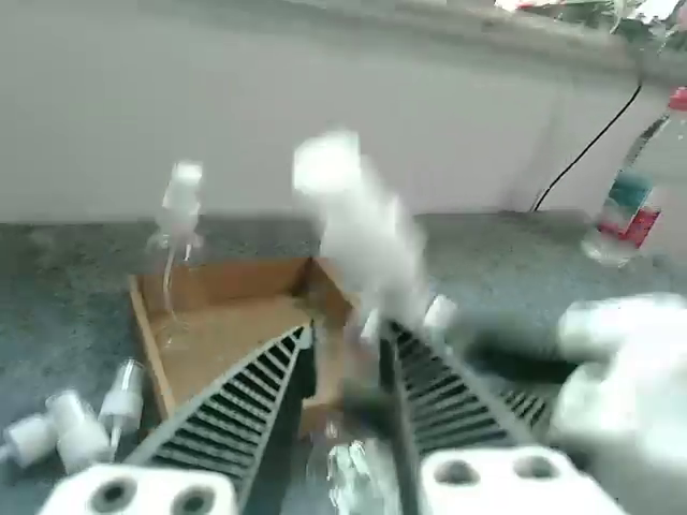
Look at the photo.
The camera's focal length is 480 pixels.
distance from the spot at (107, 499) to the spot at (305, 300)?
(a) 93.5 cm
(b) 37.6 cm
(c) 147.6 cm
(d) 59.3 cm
b
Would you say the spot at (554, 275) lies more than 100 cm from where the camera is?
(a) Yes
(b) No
b
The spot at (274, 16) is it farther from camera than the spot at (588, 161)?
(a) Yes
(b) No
b
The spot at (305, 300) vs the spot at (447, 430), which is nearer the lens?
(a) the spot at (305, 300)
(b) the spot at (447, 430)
b
